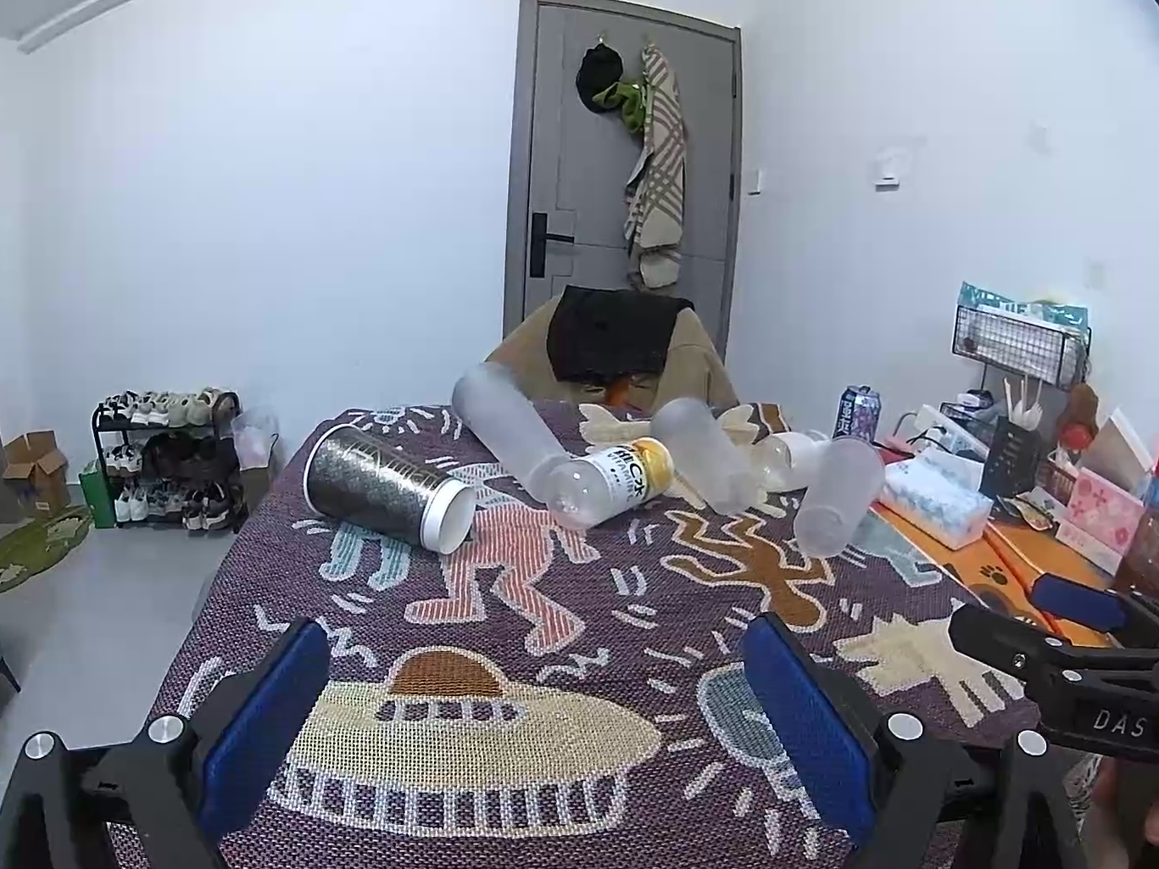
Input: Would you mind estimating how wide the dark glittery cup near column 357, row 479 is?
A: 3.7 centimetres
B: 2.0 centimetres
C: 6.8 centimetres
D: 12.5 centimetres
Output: C
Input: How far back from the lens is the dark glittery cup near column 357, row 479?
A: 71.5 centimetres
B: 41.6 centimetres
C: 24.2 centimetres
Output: B
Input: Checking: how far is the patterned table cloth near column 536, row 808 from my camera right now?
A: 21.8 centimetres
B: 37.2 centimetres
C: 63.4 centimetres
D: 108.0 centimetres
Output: A
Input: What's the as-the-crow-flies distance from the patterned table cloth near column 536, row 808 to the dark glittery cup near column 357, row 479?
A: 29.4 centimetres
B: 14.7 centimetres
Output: A
